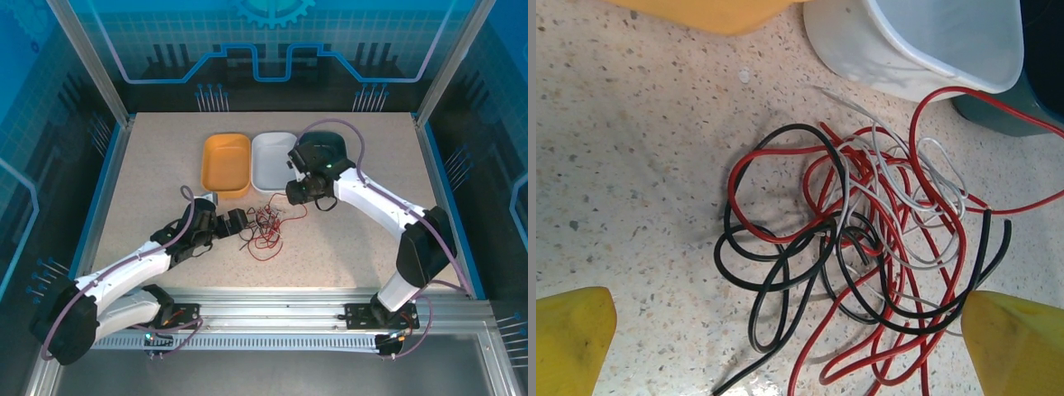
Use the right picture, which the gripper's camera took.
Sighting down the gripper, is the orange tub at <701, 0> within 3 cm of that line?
no
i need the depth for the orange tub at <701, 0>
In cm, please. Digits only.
14.9
